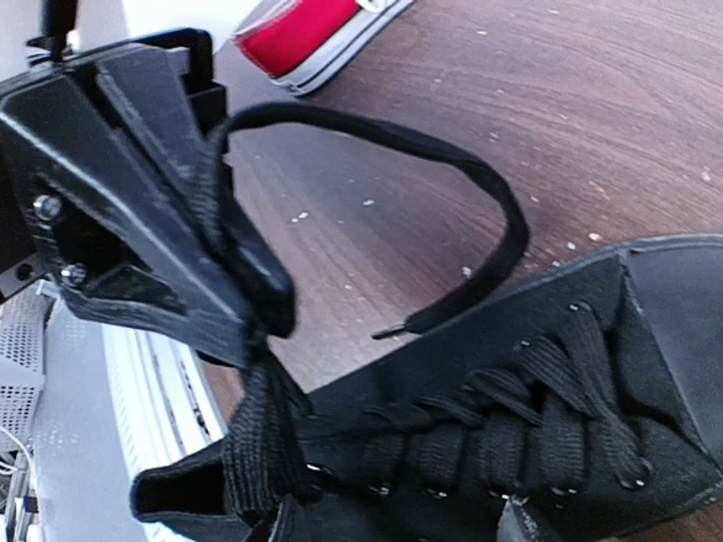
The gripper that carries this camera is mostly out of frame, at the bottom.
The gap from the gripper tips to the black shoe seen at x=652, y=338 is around 76 millimeters.
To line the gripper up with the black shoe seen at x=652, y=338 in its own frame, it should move 62 millimeters right and 41 millimeters up.
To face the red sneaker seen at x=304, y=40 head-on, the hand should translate 68 millimeters left and 151 millimeters up.
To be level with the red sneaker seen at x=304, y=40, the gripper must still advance 253 millimeters.
